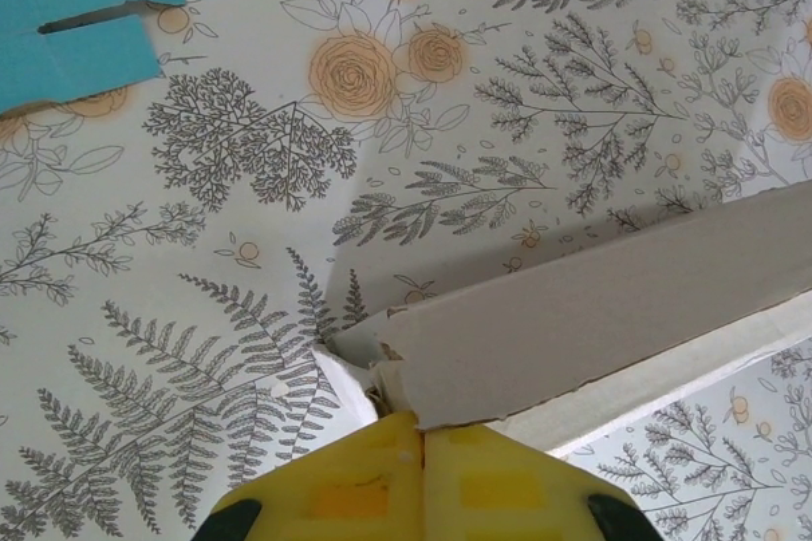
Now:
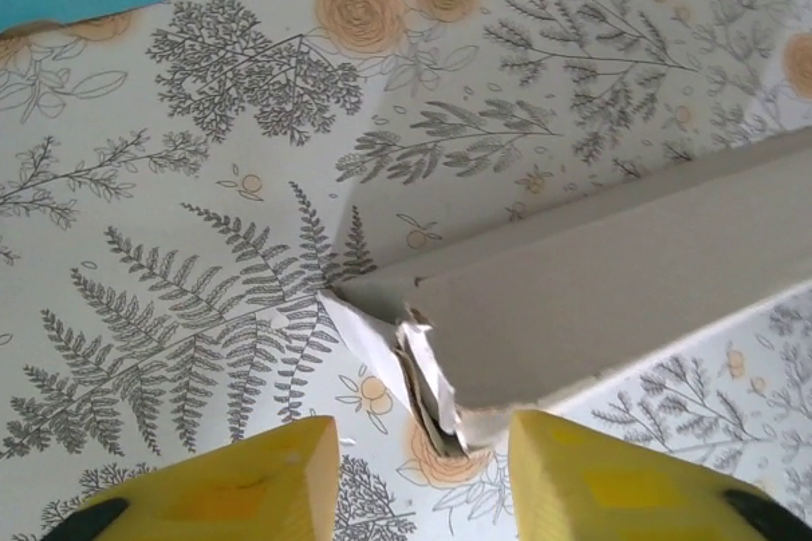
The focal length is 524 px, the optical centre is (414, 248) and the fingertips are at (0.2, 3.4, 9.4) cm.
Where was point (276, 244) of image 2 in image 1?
[275, 311]
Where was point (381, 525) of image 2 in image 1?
out of view
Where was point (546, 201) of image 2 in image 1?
[542, 254]
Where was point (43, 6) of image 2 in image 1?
[41, 86]
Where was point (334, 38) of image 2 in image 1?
[327, 103]
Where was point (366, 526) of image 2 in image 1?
out of view
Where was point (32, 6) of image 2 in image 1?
[31, 87]
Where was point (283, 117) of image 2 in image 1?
[279, 183]
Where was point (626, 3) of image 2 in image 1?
[612, 56]
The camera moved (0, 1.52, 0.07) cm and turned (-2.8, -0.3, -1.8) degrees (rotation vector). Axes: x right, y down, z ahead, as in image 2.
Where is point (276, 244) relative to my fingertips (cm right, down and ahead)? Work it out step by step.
In image 1: (275, 311)
Lens distortion: small
With the camera's turn undone = (275, 311) rotated by (2.8, 0.3, 1.8) degrees = (277, 281)
Disparity in y = 281 - 244 = 37 px
Pixels from centre = 281 - 248 = 33 px
Depth = (focal length · move down - pixels from centre · move ahead) / disparity = (524 · 1.52 - 33 · 0.07) / 37 = (796.48 - 2.31) / 37 = 794.17 / 37 = 21.5 cm
Right of the camera = (x - centre x) · depth / focal length = (276 - 414) · 21.5 / 524 = -5.7 cm
Down from the camera = (y - centre y) · depth / focal length = (244 - 248) · 21.5 / 524 = -0.2 cm
From the fingertips = (right, down, depth) - fingertips = (-5.7, -0.2, 21.5) - (0.2, 3.4, 9.4) = (-5.9, -3.6, 12.1) cm
If I closed now, would that point be between the fingertips? no
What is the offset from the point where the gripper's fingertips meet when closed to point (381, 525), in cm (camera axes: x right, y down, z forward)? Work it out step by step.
In image 1: out of view, so can't triangulate
Estimated depth ≈ 22.2 cm
Right of the camera ≈ -1.4 cm
Down from the camera ≈ 11.9 cm
From the fingertips = (right, down, depth) - fingertips = (-1.4, 11.9, 22.2) - (0.2, 3.4, 9.4) = (-1.6, 8.5, 12.8) cm
If I closed now, would that point be between the fingertips? no
